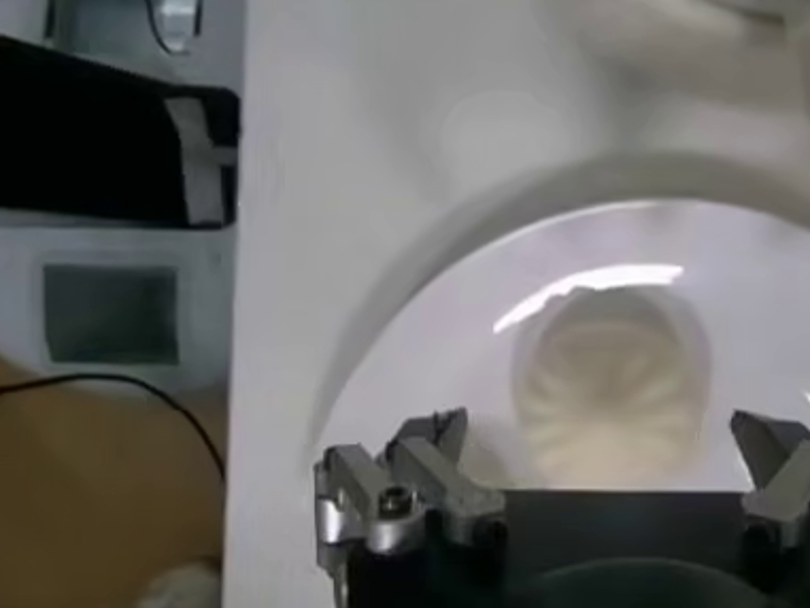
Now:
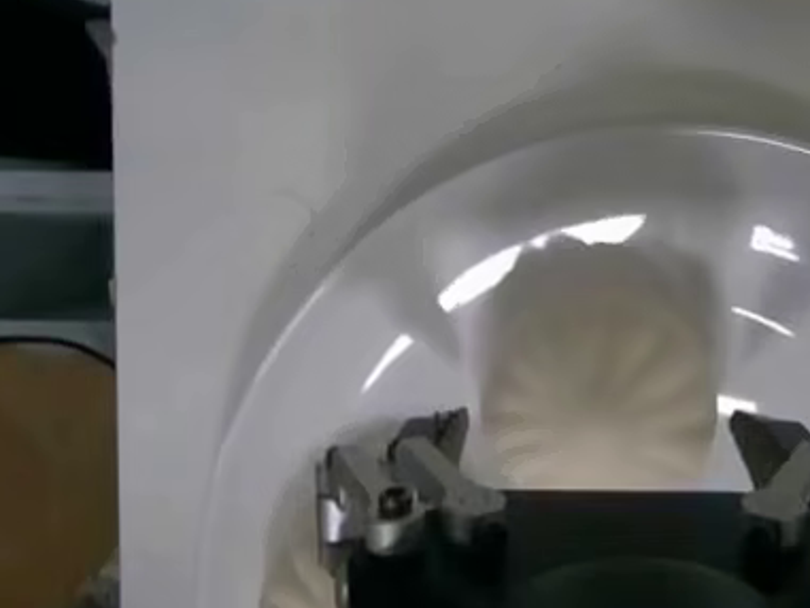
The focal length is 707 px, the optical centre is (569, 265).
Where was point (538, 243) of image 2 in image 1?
[564, 286]
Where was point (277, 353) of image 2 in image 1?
[364, 367]
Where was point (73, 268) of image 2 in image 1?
[137, 316]
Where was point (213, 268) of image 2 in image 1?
[311, 304]
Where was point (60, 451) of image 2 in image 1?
[105, 490]
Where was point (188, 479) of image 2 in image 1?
[283, 470]
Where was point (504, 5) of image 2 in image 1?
[538, 106]
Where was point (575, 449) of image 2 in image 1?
[589, 440]
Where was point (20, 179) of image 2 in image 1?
[97, 236]
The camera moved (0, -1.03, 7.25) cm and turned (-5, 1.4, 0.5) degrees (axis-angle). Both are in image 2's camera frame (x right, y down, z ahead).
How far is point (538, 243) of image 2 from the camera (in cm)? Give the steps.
In image 1: (564, 286)
Lens distortion: small
Without the rotation = (564, 286) rotated by (5, -1.4, -0.5) degrees = (547, 224)
Shift in y = 224 − 243 = -19 px
Pixels from centre = 224 − 265 = -41 px
Depth = (focal length × move down − pixels from centre × move ahead) ÷ shift = (707 × (-1.03) − (-41) × 7.25) ÷ (-19) = (-728.21 − (-297.25)) ÷ (-19) = -430.96 ÷ (-19) = 22.7 cm
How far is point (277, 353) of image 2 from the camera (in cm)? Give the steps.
In image 1: (364, 367)
Lens distortion: small
Without the rotation = (364, 367) rotated by (5, -1.4, -0.5) degrees = (348, 307)
Shift in x = 348 − 277 = 71 px
Pixels from centre = 348 − 569 = -221 px
Depth = (focal length × move right − pixels from centre × move ahead) ÷ shift = (707 × 0 − (-221) × 7.25) ÷ 71 = (0 − (-1602.25)) ÷ 71 = 1602.25 ÷ 71 = 22.6 cm
